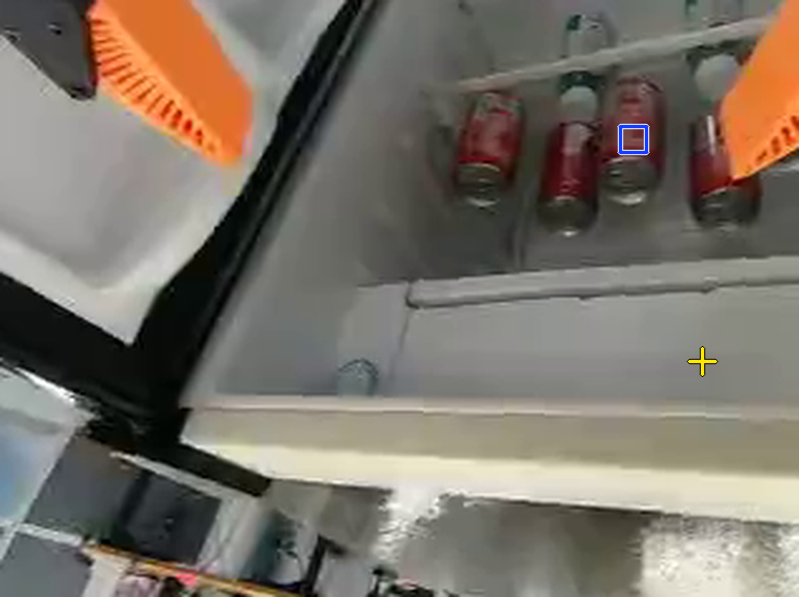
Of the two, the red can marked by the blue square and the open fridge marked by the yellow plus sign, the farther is the red can.
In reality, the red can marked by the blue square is 5 cm wide.
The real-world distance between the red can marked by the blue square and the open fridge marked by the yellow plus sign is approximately 23 cm.
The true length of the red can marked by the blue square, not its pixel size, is 11 cm.
